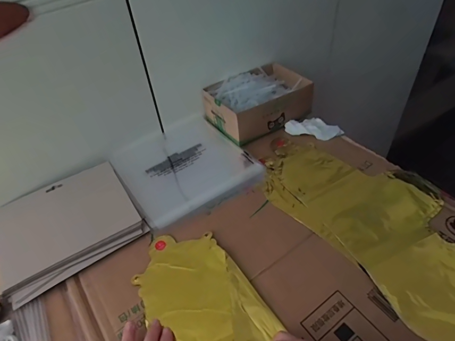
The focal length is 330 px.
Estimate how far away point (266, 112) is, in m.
0.618
